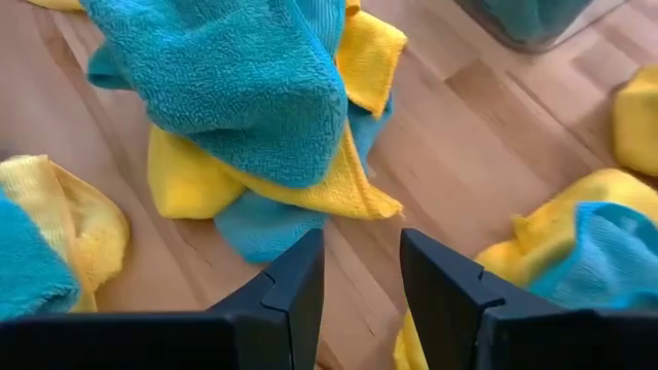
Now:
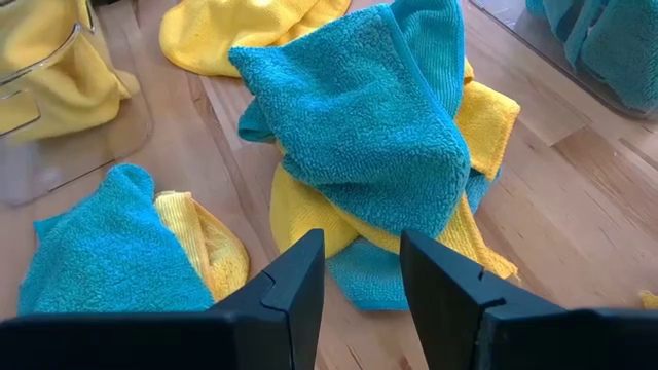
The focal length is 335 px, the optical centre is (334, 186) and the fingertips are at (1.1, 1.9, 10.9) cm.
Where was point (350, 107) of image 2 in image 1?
[209, 41]
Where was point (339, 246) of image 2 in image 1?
[226, 201]
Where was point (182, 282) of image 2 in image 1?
[27, 260]
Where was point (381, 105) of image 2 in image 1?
[247, 38]
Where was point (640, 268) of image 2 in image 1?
[516, 195]
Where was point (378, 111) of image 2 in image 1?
[243, 44]
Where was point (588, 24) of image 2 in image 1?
out of view
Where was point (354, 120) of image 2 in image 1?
[213, 56]
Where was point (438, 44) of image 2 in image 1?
out of view
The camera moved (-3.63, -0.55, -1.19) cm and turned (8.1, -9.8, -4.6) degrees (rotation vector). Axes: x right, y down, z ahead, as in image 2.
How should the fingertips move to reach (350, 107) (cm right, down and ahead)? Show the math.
Same point in image 1: (209, 41)
Lens distortion: small
Corrected for the turn = (209, 41) rotated by (-8.1, 9.8, 4.6) degrees = (284, 93)
Parallax in x = 284 − 350 = -66 px
Pixels from centre = 284 − 334 = -50 px
Depth = (focal length × move right − pixels from centre × move ahead) ÷ parallax = (335 × (-3.63) − (-50) × (-1.19)) ÷ (-66) = (-1216.05 − 59.5) ÷ (-66) = -1275.55 ÷ (-66) = 19.3 cm
Right of the camera = (x − centre x) × depth ÷ focal length = (350 − 334) × 19.3 ÷ 335 = 0.9 cm
Down from the camera = (y − centre y) × depth ÷ focal length = (107 − 186) × 19.3 ÷ 335 = -4.6 cm
From the fingertips = (right, down, depth) − fingertips = (0.9, -4.6, 19.3) − (1.1, 1.9, 10.9) = (-0.2, -6.5, 8.4) cm
Between the fingers? no
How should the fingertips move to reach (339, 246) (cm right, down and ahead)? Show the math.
Same point in image 1: (226, 201)
Lens distortion: small
Corrected for the turn = (226, 201) rotated by (-8.1, 9.8, 4.6) degrees = (283, 241)
Parallax in x = 283 − 339 = -56 px
Pixels from centre = 283 − 334 = -51 px
Depth = (focal length × move right − pixels from centre × move ahead) ÷ parallax = (335 × (-3.63) − (-51) × (-1.19)) ÷ (-56) = (-1216.05 − 60.69) ÷ (-56) = -1276.74 ÷ (-56) = 22.8 cm
Right of the camera = (x − centre x) × depth ÷ focal length = (339 − 334) × 22.8 ÷ 335 = 0.3 cm
Down from the camera = (y − centre y) × depth ÷ focal length = (246 − 186) × 22.8 ÷ 335 = 4.1 cm
From the fingertips = (right, down, depth) − fingertips = (0.3, 4.1, 22.8) − (1.1, 1.9, 10.9) = (-0.8, 2.2, 11.9) cm
Between the fingers? no
